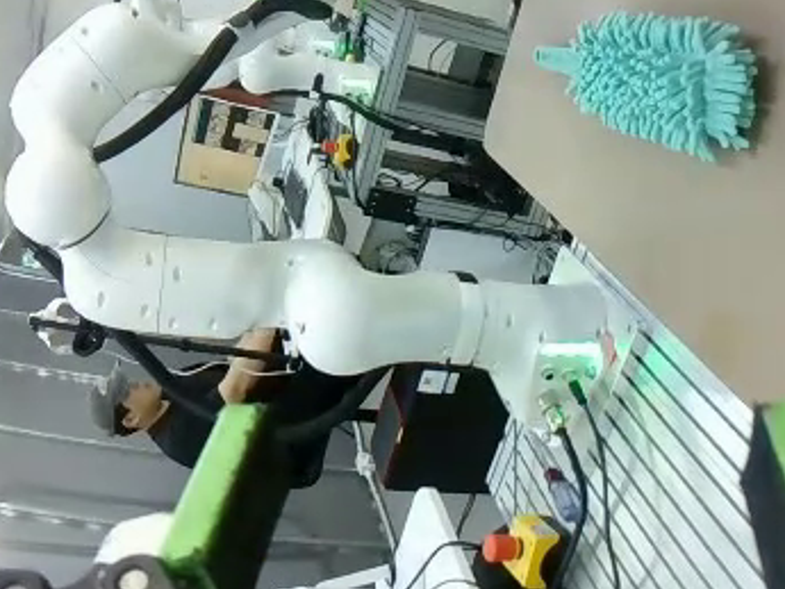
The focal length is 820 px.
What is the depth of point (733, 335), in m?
0.593
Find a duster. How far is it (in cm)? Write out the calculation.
Location: (656, 87)
Opposite edges: (643, 138), (650, 13)
Size in the image = √((650 - 643)² + (138 - 13)²) = 125 px
Physical size ≈ 10.7 cm
Distance = focal length × physical size / size in the image = 820 × 10.7 / 125 = 70.2 cm
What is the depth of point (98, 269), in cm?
78.5
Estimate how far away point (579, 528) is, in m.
0.950
